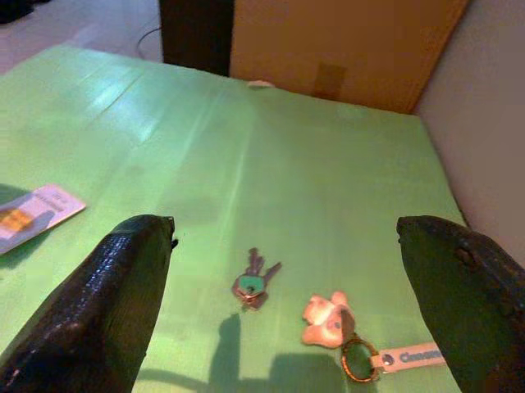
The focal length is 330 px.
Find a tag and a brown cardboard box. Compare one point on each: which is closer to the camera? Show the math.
Tag: pixel (41, 209), depth ≈ 27.9 cm
Brown cardboard box: pixel (365, 52), depth ≈ 49.6 cm
Depths: 27.9 < 49.6
Closer: tag
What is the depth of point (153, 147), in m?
0.371
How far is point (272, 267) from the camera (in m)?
0.278
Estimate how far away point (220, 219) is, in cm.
30.8
